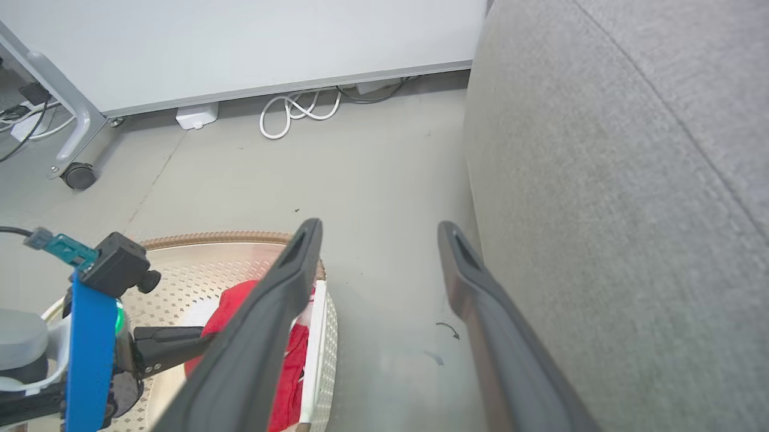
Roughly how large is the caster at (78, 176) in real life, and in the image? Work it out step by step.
True size ≈ 6.6 cm
Edge pixels: (69, 186), (91, 165)
Apparent size = √((91 - 69)² + (186 - 165)²) = 30 px
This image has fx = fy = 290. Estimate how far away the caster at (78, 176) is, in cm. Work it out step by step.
Distance from the camera = focal length · true size / apparent size = 290 · 6.6 / 30 = 63.8 cm
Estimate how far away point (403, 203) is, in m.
0.520
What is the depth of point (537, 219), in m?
0.180
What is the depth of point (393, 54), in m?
0.604
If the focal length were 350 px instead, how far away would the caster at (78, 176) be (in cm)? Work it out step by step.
Distance from the camera = focal length · true size / apparent size = 350 · 6.6 / 30 = 77.0 cm
